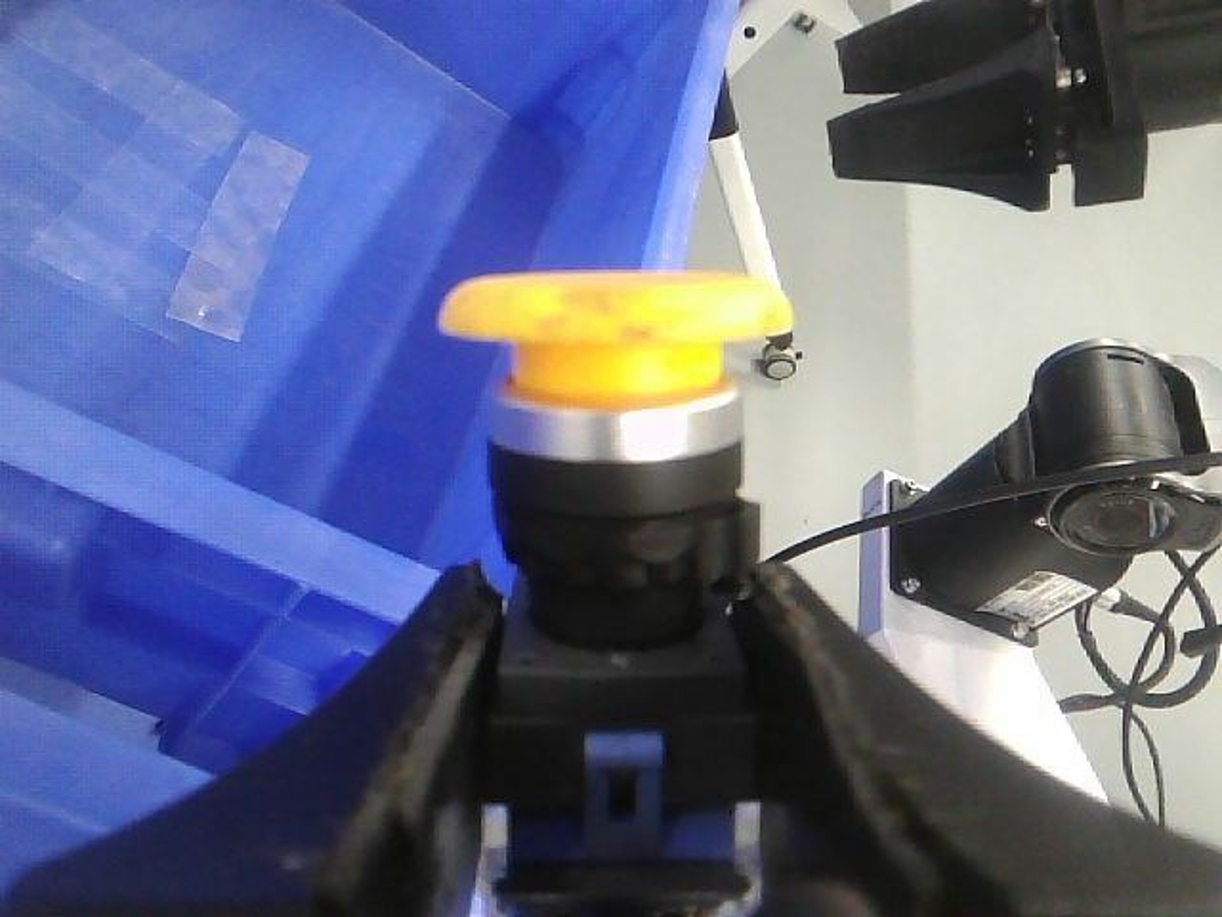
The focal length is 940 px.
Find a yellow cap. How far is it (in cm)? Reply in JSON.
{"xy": [608, 339], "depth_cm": 9.0}
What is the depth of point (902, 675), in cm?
9.1
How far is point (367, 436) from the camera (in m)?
0.414
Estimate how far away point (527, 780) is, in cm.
9.9
